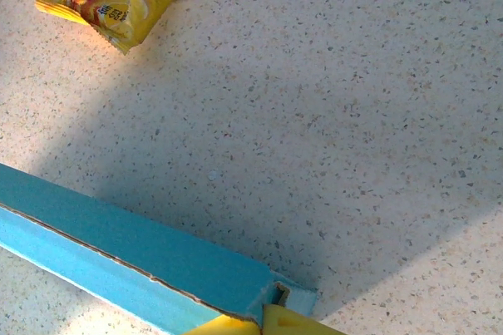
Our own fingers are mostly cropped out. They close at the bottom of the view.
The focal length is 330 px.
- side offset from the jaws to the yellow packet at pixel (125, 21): Left: 11 centimetres
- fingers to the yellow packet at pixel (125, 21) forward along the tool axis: 22 centimetres
